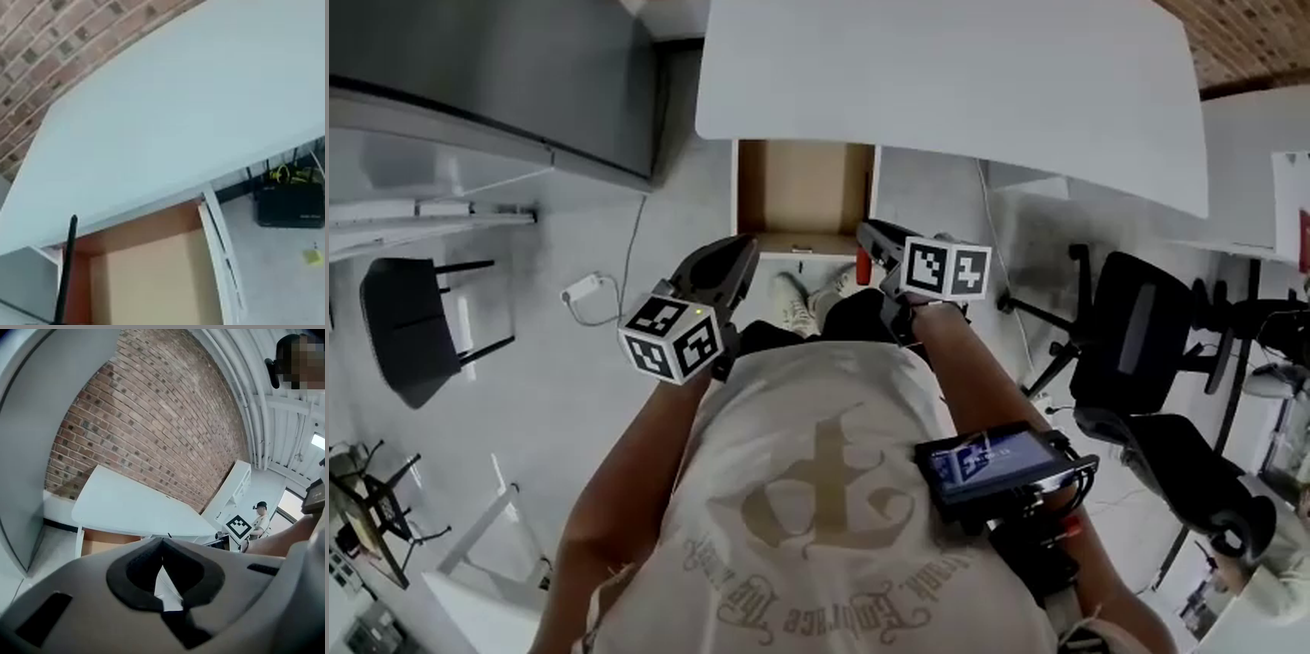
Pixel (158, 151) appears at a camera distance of 10.7 inches.
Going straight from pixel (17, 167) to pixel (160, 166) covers 33.5 inches.
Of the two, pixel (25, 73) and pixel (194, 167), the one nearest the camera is pixel (194, 167).
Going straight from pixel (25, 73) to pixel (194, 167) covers 27.3 inches.
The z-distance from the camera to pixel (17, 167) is 33.3 inches.
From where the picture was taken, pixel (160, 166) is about 9.9 inches away.
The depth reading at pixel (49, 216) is 10.5 inches.
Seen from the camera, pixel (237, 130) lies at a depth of 9.6 inches.
